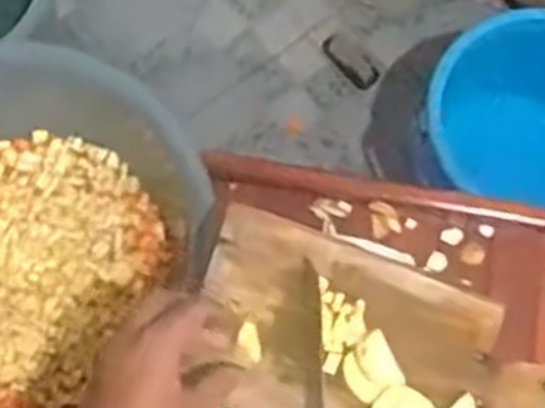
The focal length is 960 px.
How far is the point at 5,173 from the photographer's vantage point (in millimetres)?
789

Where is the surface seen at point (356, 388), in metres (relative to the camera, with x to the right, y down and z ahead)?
(0.051, 0.114, 0.599)

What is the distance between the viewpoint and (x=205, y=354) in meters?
0.60

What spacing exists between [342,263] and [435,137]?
64.1 centimetres

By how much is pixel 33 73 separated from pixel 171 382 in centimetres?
34.9

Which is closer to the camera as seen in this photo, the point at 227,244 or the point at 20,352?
the point at 227,244

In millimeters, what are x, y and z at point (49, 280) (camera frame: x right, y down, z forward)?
(-175, 60, 752)

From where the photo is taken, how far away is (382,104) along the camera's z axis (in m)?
1.50

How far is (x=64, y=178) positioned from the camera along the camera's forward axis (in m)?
0.80

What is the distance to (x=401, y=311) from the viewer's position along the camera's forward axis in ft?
2.03

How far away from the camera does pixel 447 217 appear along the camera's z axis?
85.7 centimetres

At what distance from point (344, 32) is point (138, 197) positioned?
803mm

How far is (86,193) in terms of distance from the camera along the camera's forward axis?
0.80m

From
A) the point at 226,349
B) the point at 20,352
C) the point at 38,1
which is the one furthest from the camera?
the point at 38,1

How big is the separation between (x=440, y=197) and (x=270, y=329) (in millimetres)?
303

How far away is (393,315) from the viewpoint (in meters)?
0.62

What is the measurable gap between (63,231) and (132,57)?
0.79 meters

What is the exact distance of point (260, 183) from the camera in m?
0.84

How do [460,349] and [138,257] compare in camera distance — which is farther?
[138,257]

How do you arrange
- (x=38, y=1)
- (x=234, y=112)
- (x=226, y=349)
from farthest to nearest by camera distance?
1. (x=234, y=112)
2. (x=38, y=1)
3. (x=226, y=349)

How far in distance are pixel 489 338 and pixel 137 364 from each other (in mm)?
232

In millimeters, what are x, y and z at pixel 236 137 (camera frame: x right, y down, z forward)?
(-57, -105, 1505)
